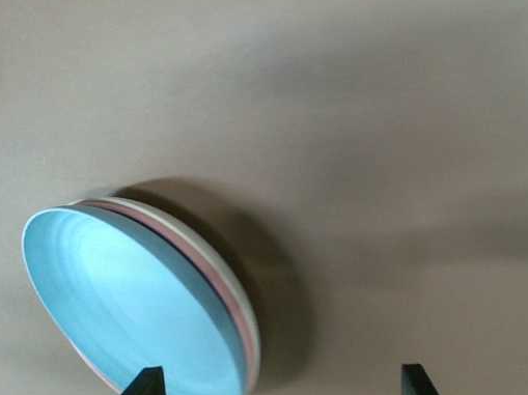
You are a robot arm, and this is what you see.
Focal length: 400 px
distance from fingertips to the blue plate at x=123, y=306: 22.2 centimetres
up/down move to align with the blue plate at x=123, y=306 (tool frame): 2.8 centimetres down
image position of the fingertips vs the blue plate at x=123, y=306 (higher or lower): lower
